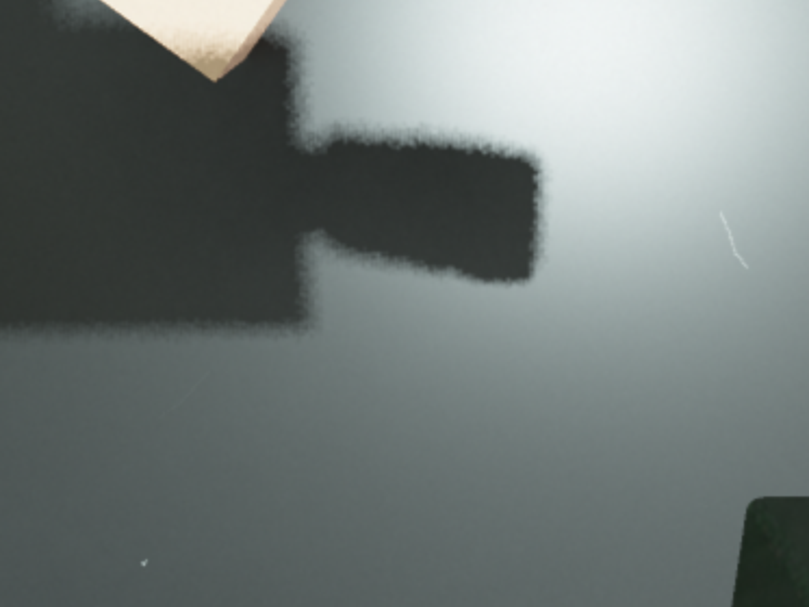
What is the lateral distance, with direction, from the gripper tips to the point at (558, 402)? Right 1.7 inches
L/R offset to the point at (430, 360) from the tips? Right 0.6 inches
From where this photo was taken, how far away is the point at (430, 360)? ~7.3 inches
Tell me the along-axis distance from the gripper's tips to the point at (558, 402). ~3.6 inches
